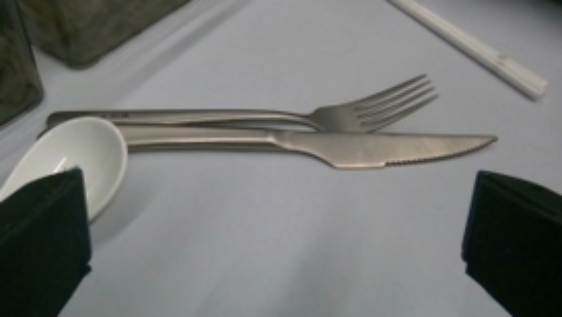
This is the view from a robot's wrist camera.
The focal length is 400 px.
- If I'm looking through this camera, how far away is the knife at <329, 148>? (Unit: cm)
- Approximately 20.3 centimetres.
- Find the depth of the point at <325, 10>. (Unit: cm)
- That's 29.7 centimetres.
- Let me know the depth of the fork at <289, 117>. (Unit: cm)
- Depth: 20.9 centimetres.
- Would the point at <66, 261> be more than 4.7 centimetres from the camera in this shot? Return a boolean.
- true
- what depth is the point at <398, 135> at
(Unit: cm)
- Depth: 21.8 centimetres.
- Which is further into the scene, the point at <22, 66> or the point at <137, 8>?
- The point at <137, 8> is further away.
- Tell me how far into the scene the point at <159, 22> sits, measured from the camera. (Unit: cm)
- That's 24.8 centimetres.
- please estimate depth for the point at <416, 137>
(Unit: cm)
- The depth is 22.0 centimetres.
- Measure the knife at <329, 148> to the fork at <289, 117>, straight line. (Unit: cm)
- My estimate is 2.7 centimetres.
